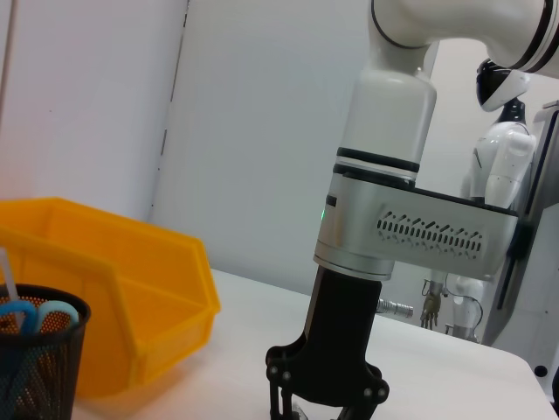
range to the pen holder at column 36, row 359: 304 millimetres
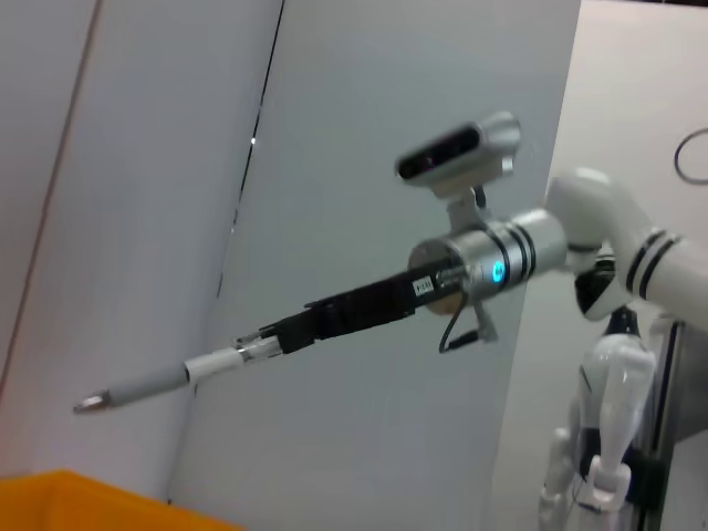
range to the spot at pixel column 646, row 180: 2408 millimetres
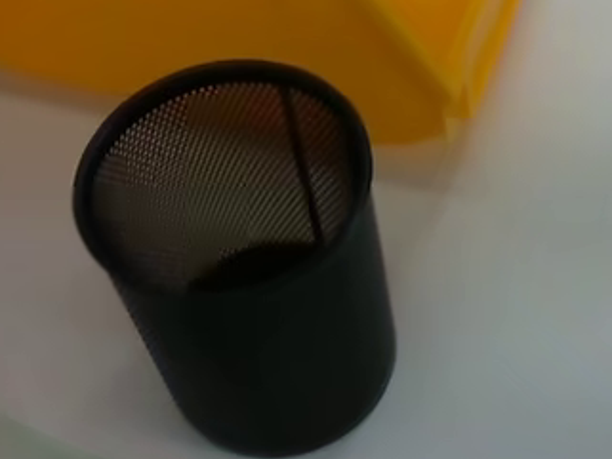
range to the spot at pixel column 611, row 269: 402 millimetres
